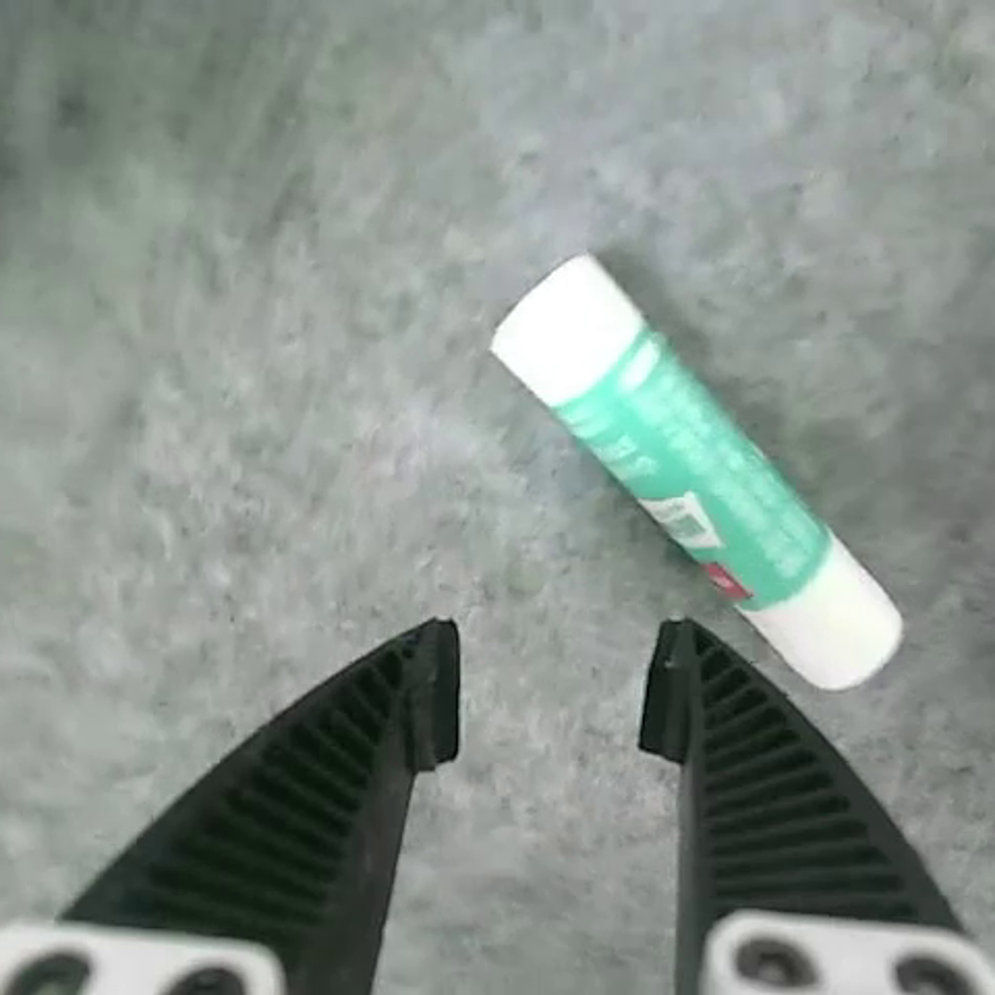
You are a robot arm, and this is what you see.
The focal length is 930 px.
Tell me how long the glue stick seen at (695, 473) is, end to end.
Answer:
8.6cm
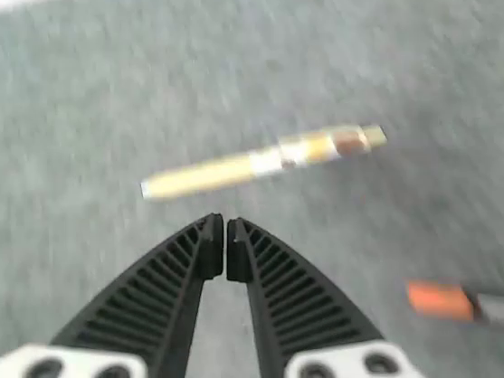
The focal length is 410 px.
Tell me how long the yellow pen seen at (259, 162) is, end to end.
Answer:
15.5cm
